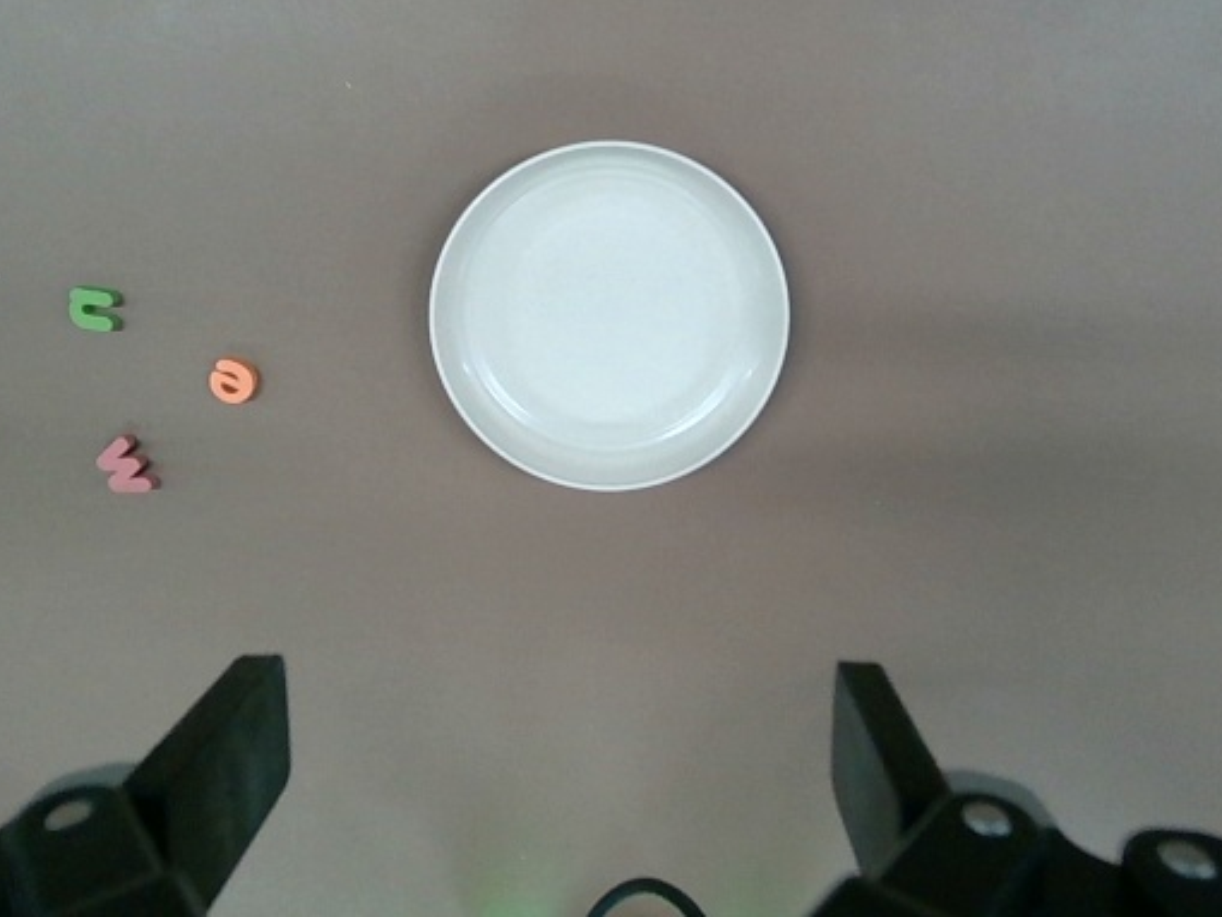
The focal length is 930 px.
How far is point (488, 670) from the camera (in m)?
0.598
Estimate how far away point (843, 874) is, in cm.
64.0
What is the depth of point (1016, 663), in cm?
59.8
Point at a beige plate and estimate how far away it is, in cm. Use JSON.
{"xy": [606, 313], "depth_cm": 53.4}
